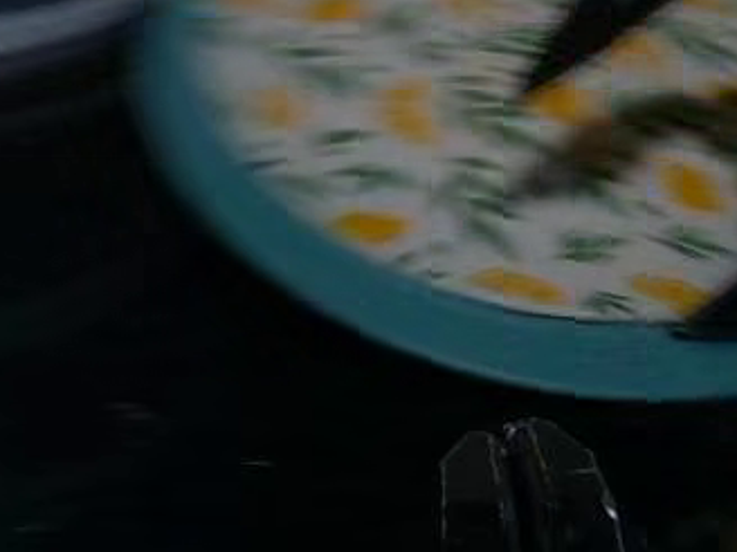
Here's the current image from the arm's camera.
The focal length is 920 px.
Which has more distance from the camera: the surface at <713, 68> or the surface at <207, 151>?
Between the surface at <207, 151> and the surface at <713, 68>, the object deeper in the scene is the surface at <713, 68>.

Guess how far the surface at <362, 328> is from the lens.
The z-distance from the camera to the surface at <362, 328> is 174mm.

Point to the plate, then give the depth in mm.
<432, 97>, 230mm

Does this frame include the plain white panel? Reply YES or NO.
NO

